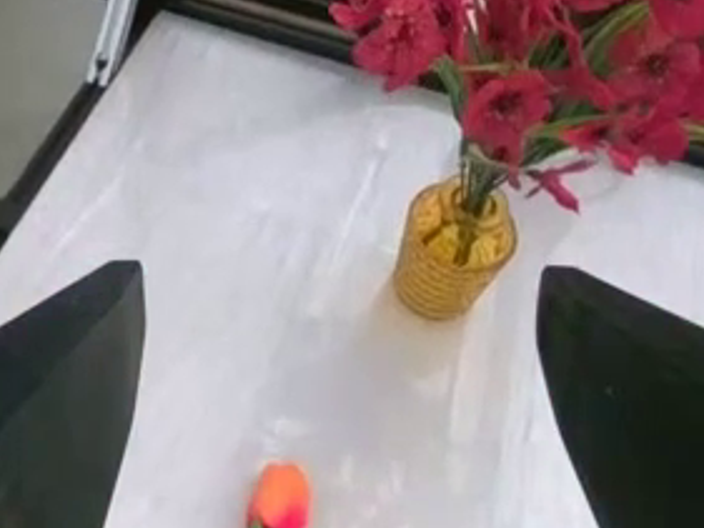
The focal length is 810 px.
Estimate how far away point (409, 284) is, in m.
0.559
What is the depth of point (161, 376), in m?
0.516
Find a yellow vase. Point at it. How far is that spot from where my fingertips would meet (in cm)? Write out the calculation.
Where the fingertips would meet: pixel (350, 291), depth ≈ 10.9 cm
Yellow vase: pixel (444, 276), depth ≈ 52.8 cm
Ahead = object depth − fingertip depth = 52.8 − 10.9 = 41.9 cm
Right of the fingertips ≈ 10.2 cm
Down from the fingertips ≈ 6.2 cm
Distance = √(ahead² + right² + down²) = √(41.9² + 10.2² + 6.2²) = 43.6 cm
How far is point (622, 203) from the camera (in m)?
0.662
